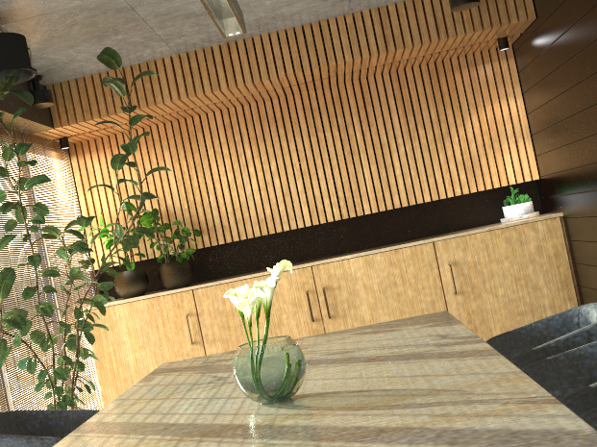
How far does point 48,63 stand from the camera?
7.43m

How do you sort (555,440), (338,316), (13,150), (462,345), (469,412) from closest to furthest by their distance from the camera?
(555,440) → (469,412) → (462,345) → (13,150) → (338,316)

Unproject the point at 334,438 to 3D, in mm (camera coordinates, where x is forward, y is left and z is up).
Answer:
(2602, -107, -656)

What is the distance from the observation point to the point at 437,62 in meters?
9.13

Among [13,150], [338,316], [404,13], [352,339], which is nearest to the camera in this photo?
[352,339]

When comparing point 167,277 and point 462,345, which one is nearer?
point 462,345

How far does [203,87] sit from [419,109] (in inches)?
93.6

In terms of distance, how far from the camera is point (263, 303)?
11.0 ft

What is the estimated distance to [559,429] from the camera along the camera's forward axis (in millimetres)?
2266

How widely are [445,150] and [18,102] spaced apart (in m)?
4.49

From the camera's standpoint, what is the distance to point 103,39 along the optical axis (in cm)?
707

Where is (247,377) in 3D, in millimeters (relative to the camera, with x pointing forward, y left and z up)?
(3281, 197, -595)

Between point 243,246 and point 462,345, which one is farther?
point 243,246

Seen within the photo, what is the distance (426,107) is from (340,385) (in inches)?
240

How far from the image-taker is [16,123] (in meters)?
7.57

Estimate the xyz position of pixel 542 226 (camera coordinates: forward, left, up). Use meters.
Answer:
(8.47, -2.35, -0.03)

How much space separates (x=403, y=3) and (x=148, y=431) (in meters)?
5.75

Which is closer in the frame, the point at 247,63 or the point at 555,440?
the point at 555,440

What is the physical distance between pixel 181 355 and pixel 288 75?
3010 mm

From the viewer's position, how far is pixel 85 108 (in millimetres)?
8167

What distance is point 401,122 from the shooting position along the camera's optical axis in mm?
9148

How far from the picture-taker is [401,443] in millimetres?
2404

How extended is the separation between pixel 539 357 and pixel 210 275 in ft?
19.4
